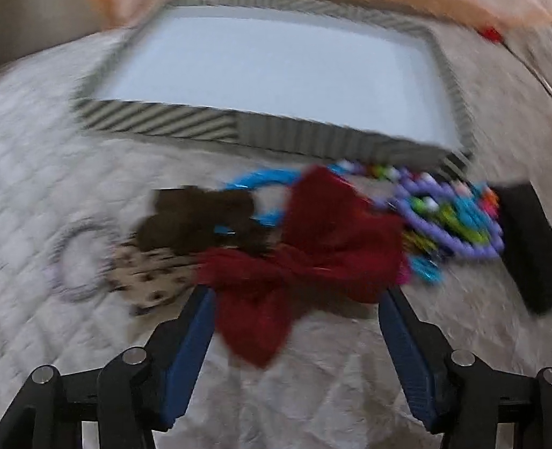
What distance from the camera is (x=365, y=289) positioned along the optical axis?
15.9cm

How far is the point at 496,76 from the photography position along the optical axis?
344 millimetres

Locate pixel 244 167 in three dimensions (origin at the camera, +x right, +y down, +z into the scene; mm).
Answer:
(-23, -41, 238)

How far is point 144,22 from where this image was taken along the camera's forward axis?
301 mm

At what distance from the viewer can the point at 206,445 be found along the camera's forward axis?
0.456 ft

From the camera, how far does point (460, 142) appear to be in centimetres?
23.7

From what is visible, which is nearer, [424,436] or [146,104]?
[424,436]

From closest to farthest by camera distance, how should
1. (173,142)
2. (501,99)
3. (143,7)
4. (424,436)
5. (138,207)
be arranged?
(424,436)
(138,207)
(173,142)
(501,99)
(143,7)

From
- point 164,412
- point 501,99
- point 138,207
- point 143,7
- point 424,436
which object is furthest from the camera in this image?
point 143,7

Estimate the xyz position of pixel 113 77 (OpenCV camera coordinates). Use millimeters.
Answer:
(-162, -142, 273)

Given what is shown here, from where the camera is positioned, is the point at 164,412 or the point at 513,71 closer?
the point at 164,412

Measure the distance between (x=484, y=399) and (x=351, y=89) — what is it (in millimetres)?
286

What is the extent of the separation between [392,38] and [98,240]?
375 millimetres

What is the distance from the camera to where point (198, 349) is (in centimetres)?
9.4

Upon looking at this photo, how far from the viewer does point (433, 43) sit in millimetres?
297

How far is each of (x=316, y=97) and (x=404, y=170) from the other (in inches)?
4.18

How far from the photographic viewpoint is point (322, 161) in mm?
239

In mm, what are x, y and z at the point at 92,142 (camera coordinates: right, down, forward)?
(-159, -69, 248)

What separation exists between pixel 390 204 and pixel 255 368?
12.8 centimetres

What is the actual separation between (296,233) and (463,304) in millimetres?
123

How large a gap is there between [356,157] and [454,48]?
1.007 feet

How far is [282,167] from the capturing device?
9.43 inches

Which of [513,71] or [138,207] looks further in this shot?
[513,71]
